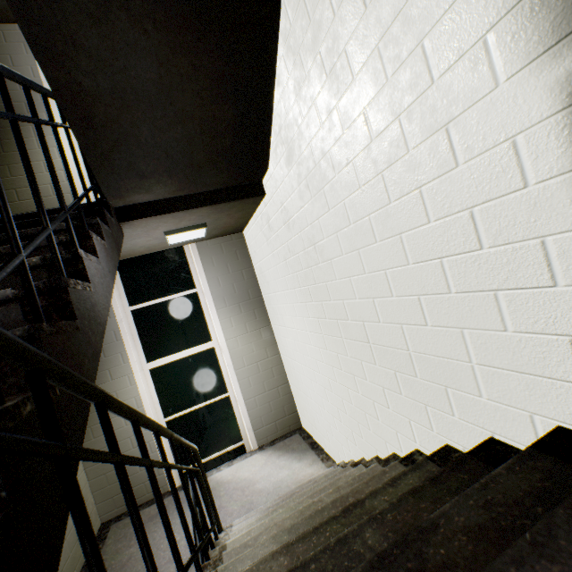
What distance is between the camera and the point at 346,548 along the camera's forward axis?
101 centimetres

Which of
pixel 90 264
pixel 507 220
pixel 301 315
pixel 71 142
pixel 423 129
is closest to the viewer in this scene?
pixel 507 220

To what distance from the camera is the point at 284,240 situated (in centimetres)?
306

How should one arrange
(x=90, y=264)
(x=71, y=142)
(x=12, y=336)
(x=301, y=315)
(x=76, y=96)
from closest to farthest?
(x=12, y=336) < (x=90, y=264) < (x=76, y=96) < (x=71, y=142) < (x=301, y=315)

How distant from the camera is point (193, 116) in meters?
2.21

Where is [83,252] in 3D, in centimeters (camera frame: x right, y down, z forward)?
(-101, -17, 142)

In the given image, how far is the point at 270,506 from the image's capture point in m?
2.73

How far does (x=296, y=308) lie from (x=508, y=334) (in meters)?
2.35

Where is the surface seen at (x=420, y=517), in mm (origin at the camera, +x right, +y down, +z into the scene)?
(488, 838, 1037)

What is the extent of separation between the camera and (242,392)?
4.49m

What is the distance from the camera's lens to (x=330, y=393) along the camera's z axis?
10.2ft

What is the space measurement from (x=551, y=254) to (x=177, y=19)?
229 centimetres

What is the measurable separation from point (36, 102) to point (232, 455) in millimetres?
5883

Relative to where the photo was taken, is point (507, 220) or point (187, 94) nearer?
point (507, 220)

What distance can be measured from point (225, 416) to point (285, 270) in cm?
277

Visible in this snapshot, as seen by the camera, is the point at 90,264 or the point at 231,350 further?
the point at 231,350

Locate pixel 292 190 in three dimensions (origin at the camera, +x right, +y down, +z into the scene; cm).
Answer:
(6, -84, 253)

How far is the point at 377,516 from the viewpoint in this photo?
1093 mm

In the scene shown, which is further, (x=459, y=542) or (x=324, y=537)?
(x=324, y=537)

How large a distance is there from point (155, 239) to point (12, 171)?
223cm

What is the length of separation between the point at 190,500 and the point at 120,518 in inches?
122

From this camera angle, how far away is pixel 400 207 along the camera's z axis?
1.43 metres

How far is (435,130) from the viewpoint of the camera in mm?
1147
